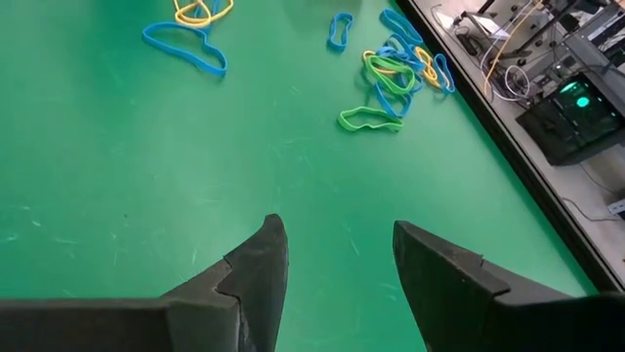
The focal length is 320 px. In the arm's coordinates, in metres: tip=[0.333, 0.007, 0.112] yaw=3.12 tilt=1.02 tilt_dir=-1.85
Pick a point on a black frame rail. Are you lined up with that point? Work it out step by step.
Black frame rail: pixel (591, 260)
Where the gripper would land if lowered vertically: (264, 304)
Error right in the picture ≈ 0.367 m
Error up in the picture ≈ 0.080 m
Picture right, in the arm's axes = (cos(yaw), sin(yaw)) = (cos(3.12), sin(3.12)) = (-1.000, 0.022)
Picture up, in the arm's axes = (-sin(yaw), cos(yaw)) = (-0.022, -1.000)
Move = error right * picture right + error up * picture up = 0.367 * (-1.000, 0.022) + 0.080 * (-0.022, -1.000) = (-0.369, -0.072) m
New position = tip + move = (0.333, 0.007) + (-0.369, -0.072) = (-0.036, -0.065) m
Length of the move = sqrt((-0.369)^2 + (-0.072)^2) = 0.376 m
Lined up (within 0.02 m)? 0.376 >= 0.02, so no
